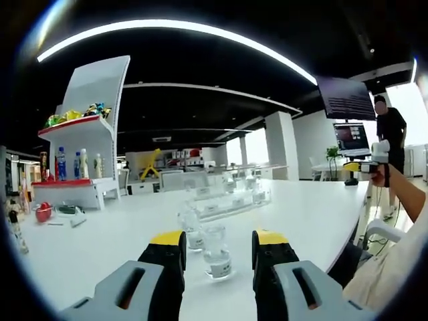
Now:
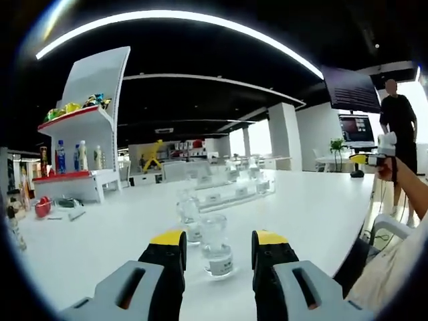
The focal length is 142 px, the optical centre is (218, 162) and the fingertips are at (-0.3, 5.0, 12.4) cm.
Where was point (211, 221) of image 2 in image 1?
[212, 230]
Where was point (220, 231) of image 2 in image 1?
[220, 239]
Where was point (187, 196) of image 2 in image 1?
[188, 207]
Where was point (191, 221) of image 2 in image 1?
[192, 230]
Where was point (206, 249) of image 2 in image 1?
[207, 254]
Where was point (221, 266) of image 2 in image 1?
[220, 269]
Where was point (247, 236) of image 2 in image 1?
[244, 242]
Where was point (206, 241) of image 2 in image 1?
[207, 247]
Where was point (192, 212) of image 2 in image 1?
[194, 222]
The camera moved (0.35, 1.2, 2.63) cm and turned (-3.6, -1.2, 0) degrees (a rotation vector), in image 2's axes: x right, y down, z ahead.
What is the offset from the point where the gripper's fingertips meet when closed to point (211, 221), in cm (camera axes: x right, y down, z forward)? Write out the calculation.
In image 1: (212, 230)
Lens distortion: small
With the camera's turn undone = (212, 230) rotated by (3.6, 1.2, 0) degrees = (215, 219)
Shift in x = 215 − 211 = 4 px, too small to triangulate
Estimated depth ≈ 16.1 cm
Right of the camera ≈ -0.9 cm
Down from the camera ≈ 7.1 cm
From the fingertips = (right, down, depth) − fingertips = (-0.9, 7.1, 16.1) − (-0.3, 5.0, 12.4) = (-0.6, 2.1, 3.7) cm
Between the fingers? no
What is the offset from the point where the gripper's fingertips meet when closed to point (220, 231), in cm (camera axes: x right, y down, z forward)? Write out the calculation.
In image 1: (220, 239)
Lens distortion: too large to triangulate
Estimated depth ≈ 15.8 cm
Right of the camera ≈ 0.2 cm
Down from the camera ≈ 8.4 cm
From the fingertips = (right, down, depth) − fingertips = (0.2, 8.4, 15.8) − (-0.3, 5.0, 12.4) = (0.5, 3.4, 3.4) cm
Between the fingers? no
